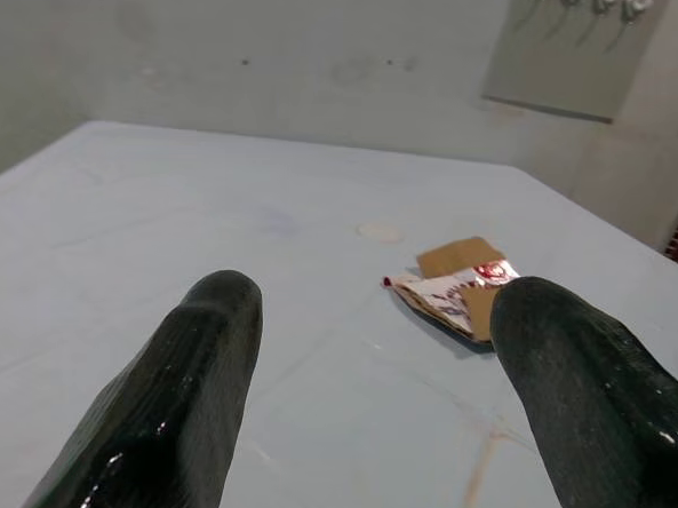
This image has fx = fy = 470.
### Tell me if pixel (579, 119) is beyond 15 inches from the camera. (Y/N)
Y

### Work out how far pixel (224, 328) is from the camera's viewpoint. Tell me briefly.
Pixel (224, 328) appears at a camera distance of 2.9 inches.

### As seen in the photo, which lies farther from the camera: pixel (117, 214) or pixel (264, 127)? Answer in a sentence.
Comparing pixel (117, 214) with pixel (264, 127), the object at greater depth is pixel (264, 127).

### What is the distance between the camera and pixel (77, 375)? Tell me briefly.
The range from the camera to pixel (77, 375) is 10.0 inches.

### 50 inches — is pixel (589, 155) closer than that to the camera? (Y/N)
Y

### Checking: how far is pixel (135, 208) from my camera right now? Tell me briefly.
The camera's distance to pixel (135, 208) comes out to 18.7 inches.

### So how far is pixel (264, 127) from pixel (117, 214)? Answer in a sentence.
In the real scene, pixel (264, 127) and pixel (117, 214) are separated by 18.6 inches, point to point.

